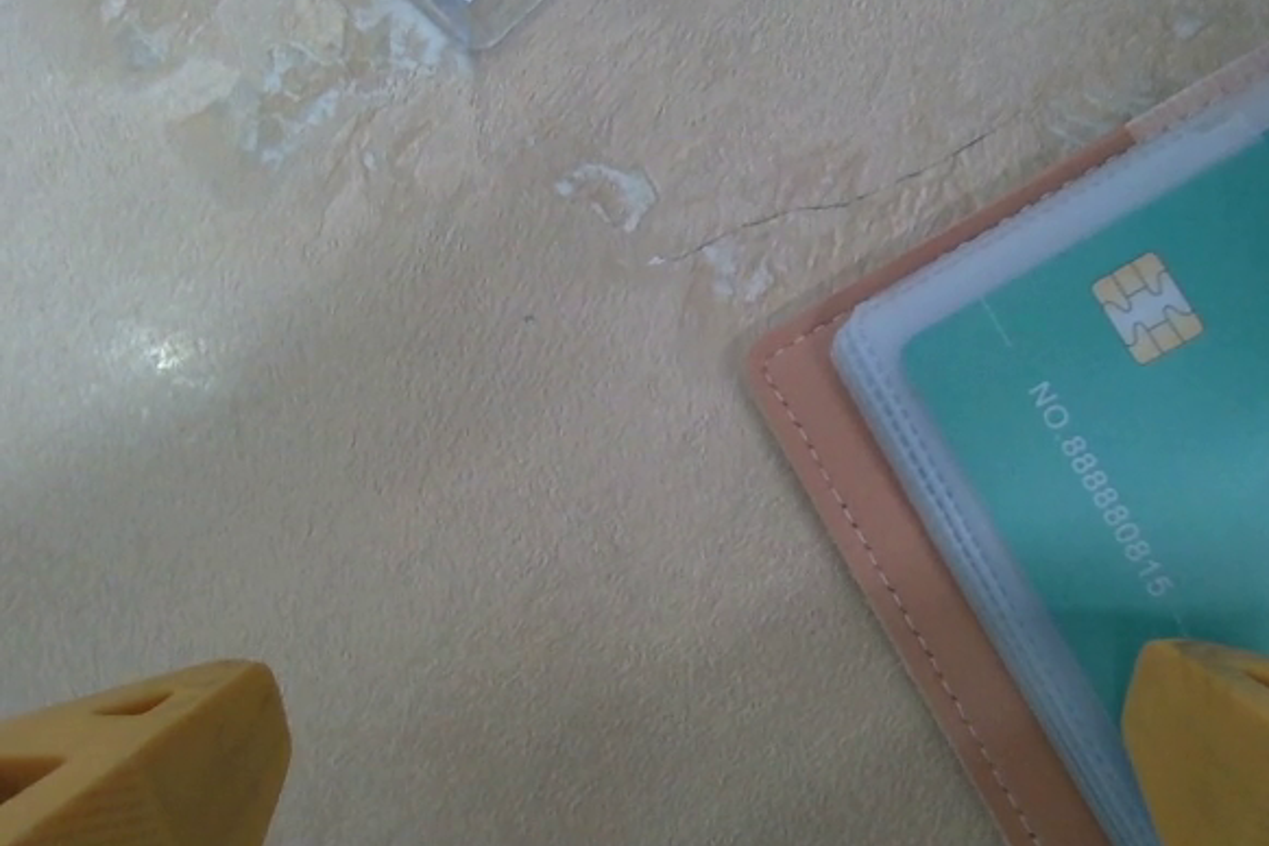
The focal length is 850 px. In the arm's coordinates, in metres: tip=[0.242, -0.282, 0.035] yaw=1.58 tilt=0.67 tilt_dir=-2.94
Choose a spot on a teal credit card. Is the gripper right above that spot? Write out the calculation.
Teal credit card: at (1161, 406)
Spot straight below the gripper: (718, 665)
Offset right in the picture ≈ 0.053 m
Offset up in the picture ≈ 0.032 m
Picture right, in the arm's axes = (cos(yaw), sin(yaw)) = (cos(1.58), sin(1.58)) = (-0.009, 1.000)
Picture up, in the arm's axes = (-sin(yaw), cos(yaw)) = (-1.000, -0.009)
Move = offset right × picture right + offset up × picture up = 0.053 × (-0.009, 1.000) + 0.032 × (-1.000, -0.009) = (-0.032, 0.053) m
Target = tip + move = (0.242, -0.282) + (-0.032, 0.053) = (0.210, -0.229) m
Length of the move = √((-0.032)² + 0.053²) = 0.062 m
Lined up (within 0.02 m)? 0.062 ≥ 0.02, so no
